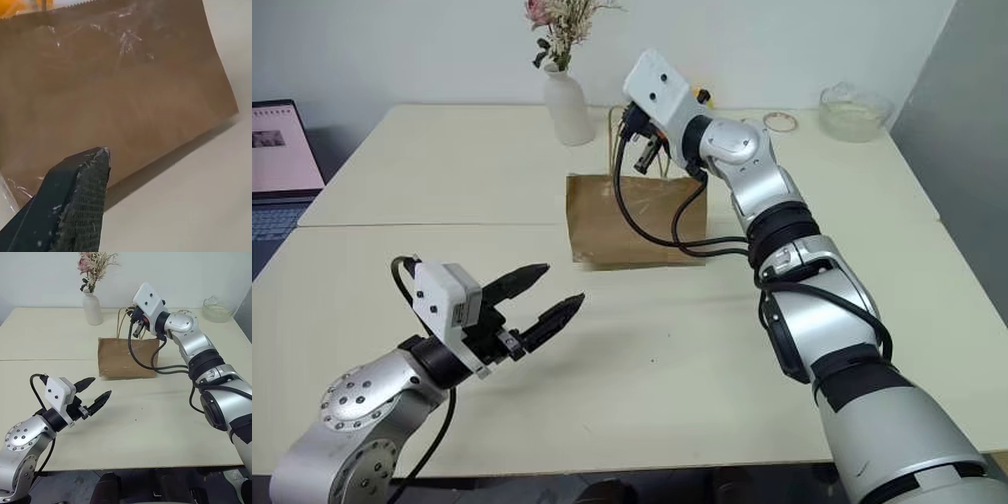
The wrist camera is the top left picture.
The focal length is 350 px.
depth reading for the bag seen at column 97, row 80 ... 24.5 centimeters
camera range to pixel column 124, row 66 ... 25.5 centimeters
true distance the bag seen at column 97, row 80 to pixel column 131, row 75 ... 2.8 centimeters
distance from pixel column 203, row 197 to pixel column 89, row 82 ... 11.3 centimeters
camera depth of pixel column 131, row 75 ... 25.8 centimeters
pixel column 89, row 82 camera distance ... 24.2 centimeters
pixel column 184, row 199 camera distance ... 24.5 centimeters
